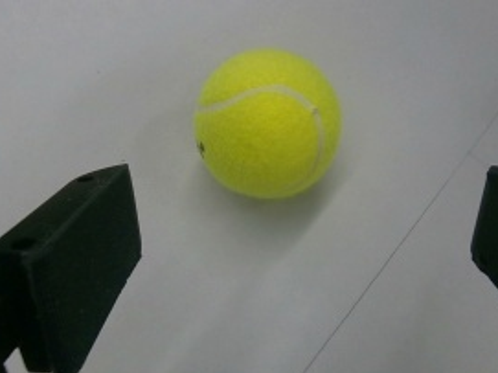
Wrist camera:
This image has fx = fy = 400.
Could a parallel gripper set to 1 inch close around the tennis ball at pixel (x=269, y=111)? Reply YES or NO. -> NO
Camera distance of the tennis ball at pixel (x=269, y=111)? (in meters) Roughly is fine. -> roughly 0.15 meters
